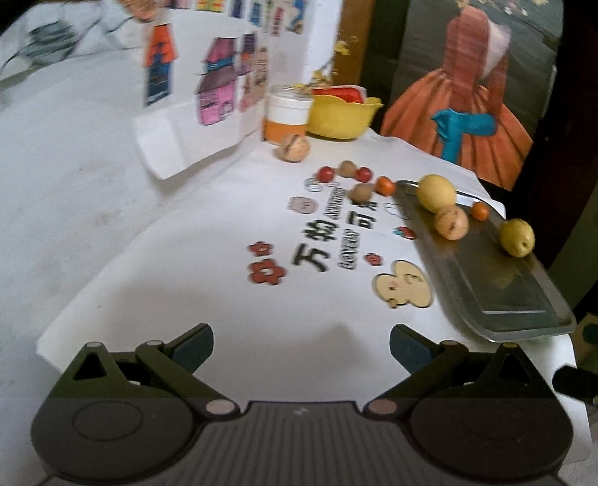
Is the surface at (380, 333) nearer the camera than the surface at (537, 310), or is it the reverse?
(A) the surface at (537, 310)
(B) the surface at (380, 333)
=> (B) the surface at (380, 333)
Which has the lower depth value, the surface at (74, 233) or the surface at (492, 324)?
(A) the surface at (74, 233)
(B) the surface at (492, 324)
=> (A) the surface at (74, 233)
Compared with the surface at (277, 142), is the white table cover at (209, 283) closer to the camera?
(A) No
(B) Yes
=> (B) Yes
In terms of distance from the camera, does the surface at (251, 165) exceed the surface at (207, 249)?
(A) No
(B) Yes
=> (B) Yes
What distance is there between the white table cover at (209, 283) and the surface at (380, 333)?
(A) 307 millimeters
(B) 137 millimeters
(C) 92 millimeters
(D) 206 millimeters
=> (B) 137 millimeters
